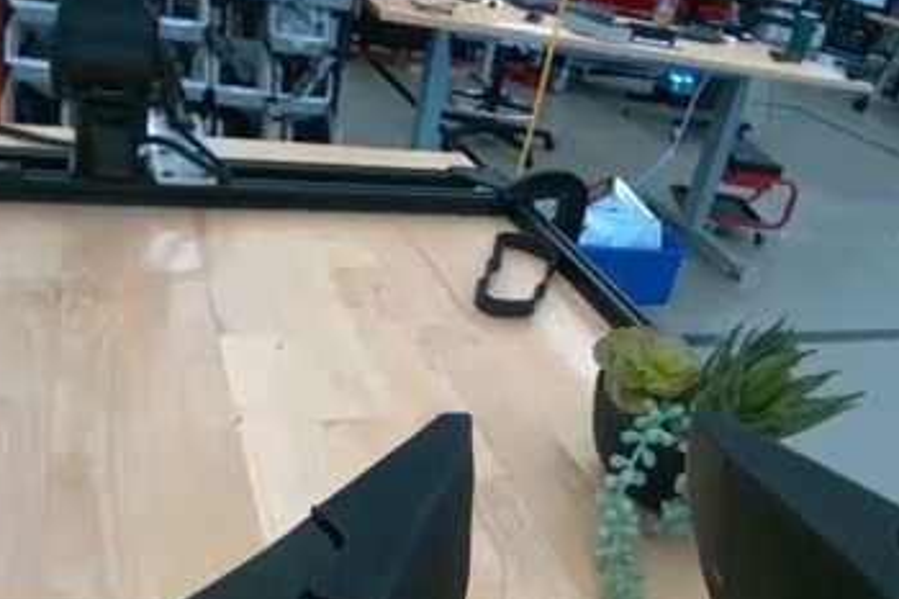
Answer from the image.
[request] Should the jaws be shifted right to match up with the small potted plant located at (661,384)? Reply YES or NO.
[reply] YES
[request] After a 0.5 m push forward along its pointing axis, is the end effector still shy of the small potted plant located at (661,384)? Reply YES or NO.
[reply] NO
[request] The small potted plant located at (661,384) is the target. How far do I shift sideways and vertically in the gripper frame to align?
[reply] right 0.076 m, down 0.141 m
